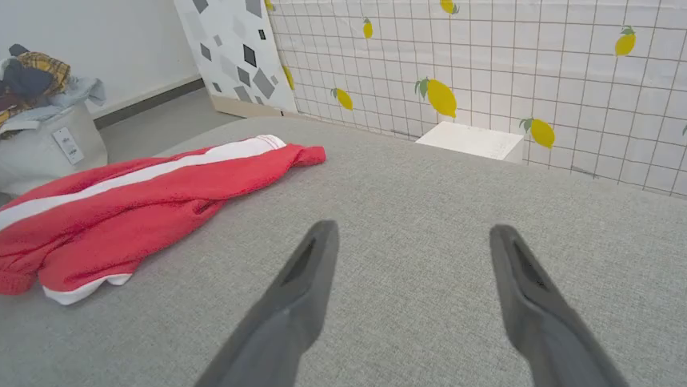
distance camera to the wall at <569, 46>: 27 in
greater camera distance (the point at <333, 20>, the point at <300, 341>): The point at <333, 20>
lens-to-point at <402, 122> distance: 42 in
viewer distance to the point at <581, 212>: 11 in
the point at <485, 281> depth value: 9 in
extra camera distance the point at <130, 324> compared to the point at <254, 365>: 8 in
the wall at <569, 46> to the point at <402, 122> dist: 18 in
